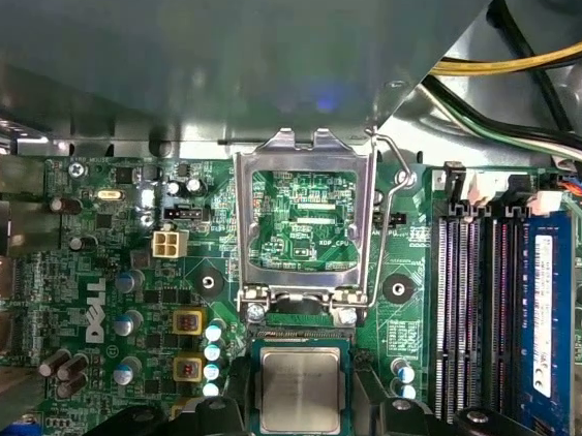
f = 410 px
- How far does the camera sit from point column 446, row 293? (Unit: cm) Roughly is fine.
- approx. 16cm
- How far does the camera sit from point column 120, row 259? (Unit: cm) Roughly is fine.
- approx. 16cm
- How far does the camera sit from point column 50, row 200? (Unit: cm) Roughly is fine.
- approx. 16cm
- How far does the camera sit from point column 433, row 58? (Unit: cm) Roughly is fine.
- approx. 8cm
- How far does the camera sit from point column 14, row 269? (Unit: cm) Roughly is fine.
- approx. 16cm
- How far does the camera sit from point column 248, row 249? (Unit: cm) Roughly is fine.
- approx. 16cm
